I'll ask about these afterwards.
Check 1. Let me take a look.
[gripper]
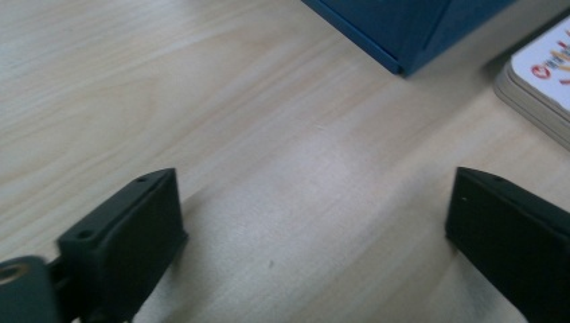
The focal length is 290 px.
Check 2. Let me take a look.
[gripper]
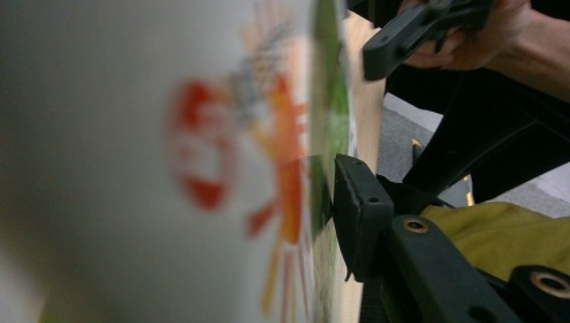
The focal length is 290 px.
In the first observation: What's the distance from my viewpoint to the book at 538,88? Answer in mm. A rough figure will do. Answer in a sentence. The distance between the lens and the book at 538,88 is 109 mm.
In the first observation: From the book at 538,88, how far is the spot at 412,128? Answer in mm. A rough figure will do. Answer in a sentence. The distance of the book at 538,88 from the spot at 412,128 is about 48 mm.
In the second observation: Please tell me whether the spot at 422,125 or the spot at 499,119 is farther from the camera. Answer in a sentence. Comparing how far the spot at 422,125 and the spot at 499,119 are from the camera, the farther is the spot at 422,125.
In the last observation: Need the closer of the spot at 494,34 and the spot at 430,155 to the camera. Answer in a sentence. Between the spot at 494,34 and the spot at 430,155, the one more in the foreground is the spot at 494,34.
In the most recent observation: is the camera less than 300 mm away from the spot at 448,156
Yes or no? No
